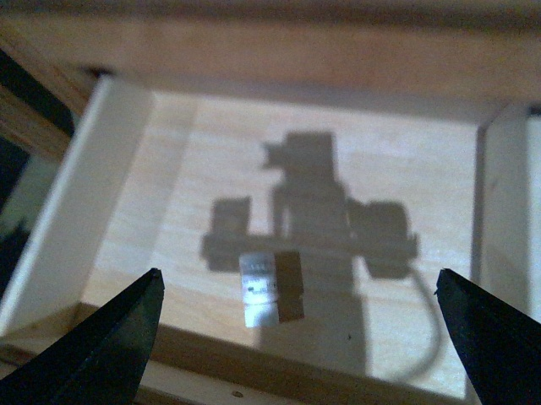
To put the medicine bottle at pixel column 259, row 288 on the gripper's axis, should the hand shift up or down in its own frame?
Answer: Down.
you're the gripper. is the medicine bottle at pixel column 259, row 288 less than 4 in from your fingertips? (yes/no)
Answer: No.
